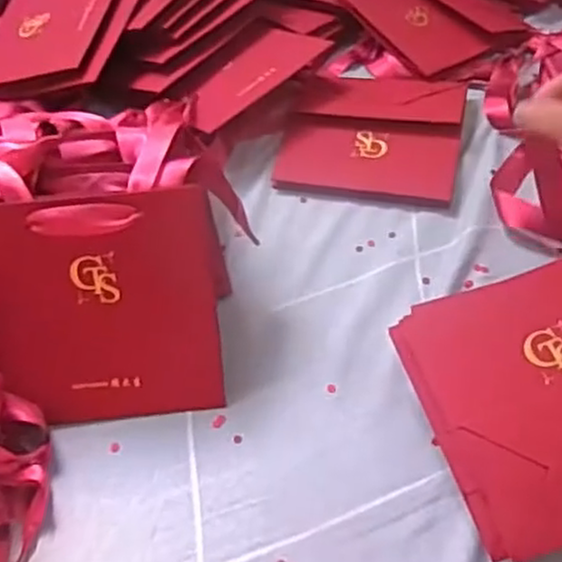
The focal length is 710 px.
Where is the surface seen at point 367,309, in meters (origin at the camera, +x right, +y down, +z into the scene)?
(0.059, 0.019, 0.488)

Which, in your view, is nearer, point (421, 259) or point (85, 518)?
point (85, 518)

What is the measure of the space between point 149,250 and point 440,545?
232mm

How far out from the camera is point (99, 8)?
0.644 meters

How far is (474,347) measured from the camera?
0.394m

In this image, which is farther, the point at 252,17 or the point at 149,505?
the point at 252,17

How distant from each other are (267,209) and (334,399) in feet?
0.558

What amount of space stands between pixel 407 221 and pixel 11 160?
27.8cm

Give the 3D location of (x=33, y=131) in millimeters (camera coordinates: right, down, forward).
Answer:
(-168, -101, 488)

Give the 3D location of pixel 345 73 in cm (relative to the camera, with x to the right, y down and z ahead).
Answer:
(6.0, -19.3, 66.0)

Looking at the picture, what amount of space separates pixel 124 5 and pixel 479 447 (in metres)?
0.493

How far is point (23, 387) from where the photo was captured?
0.450 m

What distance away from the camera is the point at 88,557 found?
1.316 feet

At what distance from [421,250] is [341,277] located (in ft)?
0.203

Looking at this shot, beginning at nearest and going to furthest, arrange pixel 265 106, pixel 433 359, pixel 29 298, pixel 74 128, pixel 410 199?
pixel 433 359 → pixel 29 298 → pixel 74 128 → pixel 410 199 → pixel 265 106

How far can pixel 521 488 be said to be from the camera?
354 mm

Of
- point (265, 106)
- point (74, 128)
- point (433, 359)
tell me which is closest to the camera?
point (433, 359)

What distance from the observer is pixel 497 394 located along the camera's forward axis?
0.377 m

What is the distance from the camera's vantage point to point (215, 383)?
0.448 m

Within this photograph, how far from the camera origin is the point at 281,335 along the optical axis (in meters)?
0.481

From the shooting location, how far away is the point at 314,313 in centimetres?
49.0

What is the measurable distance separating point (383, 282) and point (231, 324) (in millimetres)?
111

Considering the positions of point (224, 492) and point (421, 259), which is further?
point (421, 259)
